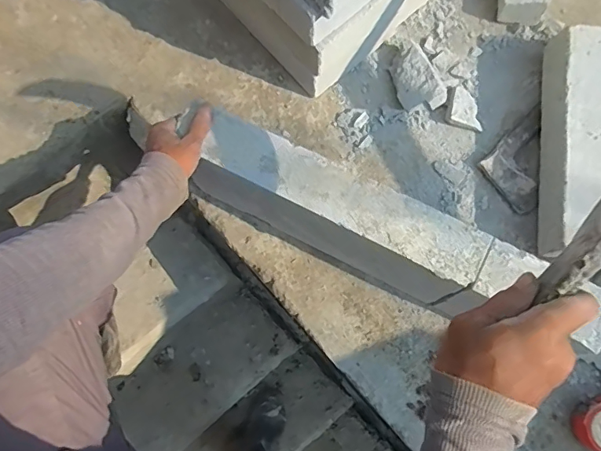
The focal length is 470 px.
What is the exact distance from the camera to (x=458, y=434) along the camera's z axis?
1.062 ft

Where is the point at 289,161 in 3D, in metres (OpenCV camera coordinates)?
(-0.014, -0.083, 0.611)

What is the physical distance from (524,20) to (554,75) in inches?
5.33

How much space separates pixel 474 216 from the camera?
2.579ft

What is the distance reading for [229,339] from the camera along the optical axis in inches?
47.84

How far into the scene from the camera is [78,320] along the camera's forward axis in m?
0.558

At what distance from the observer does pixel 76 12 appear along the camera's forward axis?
88.8cm

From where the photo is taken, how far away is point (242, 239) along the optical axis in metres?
0.788

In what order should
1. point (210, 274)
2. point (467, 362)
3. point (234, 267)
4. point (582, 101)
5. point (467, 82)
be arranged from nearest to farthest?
1. point (467, 362)
2. point (582, 101)
3. point (467, 82)
4. point (210, 274)
5. point (234, 267)

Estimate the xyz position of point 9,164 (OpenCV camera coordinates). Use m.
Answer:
(-0.513, -0.106, 0.823)

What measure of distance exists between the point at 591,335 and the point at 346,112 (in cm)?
51.0

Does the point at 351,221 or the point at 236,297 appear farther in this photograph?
the point at 236,297

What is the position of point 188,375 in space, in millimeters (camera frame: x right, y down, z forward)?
(-291, 391, 1195)

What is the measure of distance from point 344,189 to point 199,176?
302 millimetres

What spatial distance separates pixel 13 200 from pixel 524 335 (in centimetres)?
86.5

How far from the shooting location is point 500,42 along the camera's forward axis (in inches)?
33.89

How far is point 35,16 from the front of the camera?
881 millimetres

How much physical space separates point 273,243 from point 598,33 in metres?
0.628

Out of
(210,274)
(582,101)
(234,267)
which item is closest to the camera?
(582,101)

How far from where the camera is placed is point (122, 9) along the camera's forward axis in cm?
91.9

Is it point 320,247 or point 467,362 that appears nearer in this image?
point 467,362

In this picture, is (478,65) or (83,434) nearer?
(83,434)

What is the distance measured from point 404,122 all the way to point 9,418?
0.710m
